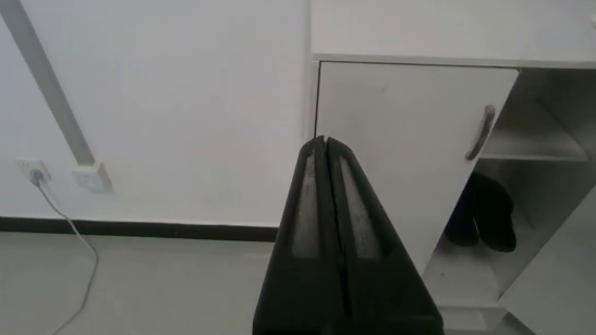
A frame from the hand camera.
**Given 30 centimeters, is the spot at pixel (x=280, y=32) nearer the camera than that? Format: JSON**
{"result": false}

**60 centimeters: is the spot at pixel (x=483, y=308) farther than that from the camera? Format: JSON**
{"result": true}

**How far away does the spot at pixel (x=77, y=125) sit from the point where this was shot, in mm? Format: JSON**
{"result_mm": 758}

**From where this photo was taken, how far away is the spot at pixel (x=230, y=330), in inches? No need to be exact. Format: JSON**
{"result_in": 33}

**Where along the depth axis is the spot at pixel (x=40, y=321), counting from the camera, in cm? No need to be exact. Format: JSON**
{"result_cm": 84}

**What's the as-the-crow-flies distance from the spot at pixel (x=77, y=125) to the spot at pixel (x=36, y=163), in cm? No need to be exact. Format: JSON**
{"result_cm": 18}

